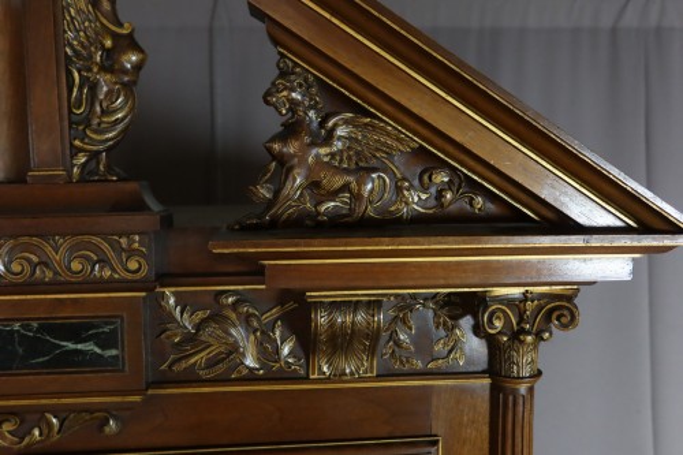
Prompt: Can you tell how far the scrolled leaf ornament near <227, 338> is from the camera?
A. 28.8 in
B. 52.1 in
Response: B. 52.1 in

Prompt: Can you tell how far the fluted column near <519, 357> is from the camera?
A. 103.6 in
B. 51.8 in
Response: B. 51.8 in

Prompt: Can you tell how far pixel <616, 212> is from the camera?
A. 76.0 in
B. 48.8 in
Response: B. 48.8 in

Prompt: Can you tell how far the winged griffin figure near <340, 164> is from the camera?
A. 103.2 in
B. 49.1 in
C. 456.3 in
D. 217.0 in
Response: B. 49.1 in

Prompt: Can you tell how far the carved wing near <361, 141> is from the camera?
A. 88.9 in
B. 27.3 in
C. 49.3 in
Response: C. 49.3 in

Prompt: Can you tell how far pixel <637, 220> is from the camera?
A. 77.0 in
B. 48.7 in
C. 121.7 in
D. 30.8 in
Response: B. 48.7 in

